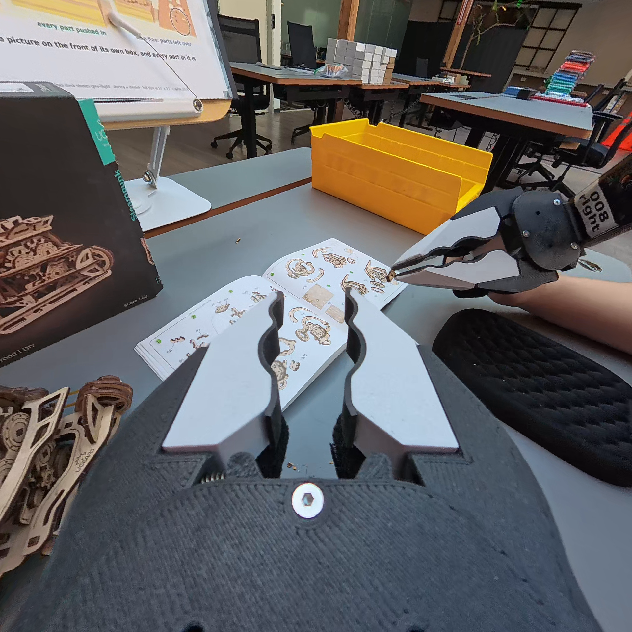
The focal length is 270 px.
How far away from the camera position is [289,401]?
0.214 metres

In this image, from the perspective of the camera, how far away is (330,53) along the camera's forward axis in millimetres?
2578

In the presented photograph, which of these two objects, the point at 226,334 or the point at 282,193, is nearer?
the point at 226,334

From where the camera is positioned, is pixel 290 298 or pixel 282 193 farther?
pixel 282 193

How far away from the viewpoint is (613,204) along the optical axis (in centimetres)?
19.1

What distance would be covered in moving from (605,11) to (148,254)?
881.2 centimetres

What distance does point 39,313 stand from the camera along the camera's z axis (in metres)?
0.212

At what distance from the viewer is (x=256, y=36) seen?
2.599 meters

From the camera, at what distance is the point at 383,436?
2.57 inches

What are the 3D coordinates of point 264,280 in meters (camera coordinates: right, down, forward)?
(-0.062, -0.043, 0.319)

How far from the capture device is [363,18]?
494.2cm

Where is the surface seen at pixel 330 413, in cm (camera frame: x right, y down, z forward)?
(1.2, 8.1, 22.1)

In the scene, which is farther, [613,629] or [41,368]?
[41,368]

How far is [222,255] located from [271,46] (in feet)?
18.509

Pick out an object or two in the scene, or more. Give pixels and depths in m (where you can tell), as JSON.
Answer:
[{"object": "yellow bin", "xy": [396, 171], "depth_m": 0.423}, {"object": "large wooden model", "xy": [41, 455]}, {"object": "booklet", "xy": [205, 317], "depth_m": 0.262}]

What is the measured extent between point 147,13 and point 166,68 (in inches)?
1.74

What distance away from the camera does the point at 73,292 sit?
8.76 inches

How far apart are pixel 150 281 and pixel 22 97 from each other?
5.95 inches
